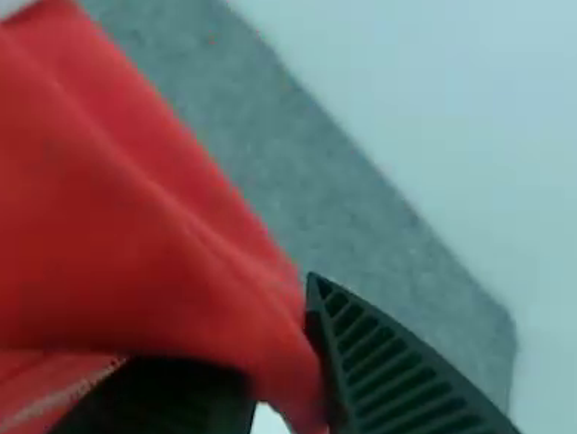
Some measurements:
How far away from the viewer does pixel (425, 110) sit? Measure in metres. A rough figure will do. 0.58m.
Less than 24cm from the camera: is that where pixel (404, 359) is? yes
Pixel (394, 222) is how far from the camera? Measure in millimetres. Pixel (394, 222) sits about 623mm away.
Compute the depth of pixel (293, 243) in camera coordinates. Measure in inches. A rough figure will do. Maybe 20in.
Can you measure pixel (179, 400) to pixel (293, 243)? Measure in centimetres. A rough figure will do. That's roughly 41cm.
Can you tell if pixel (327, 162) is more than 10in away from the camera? yes
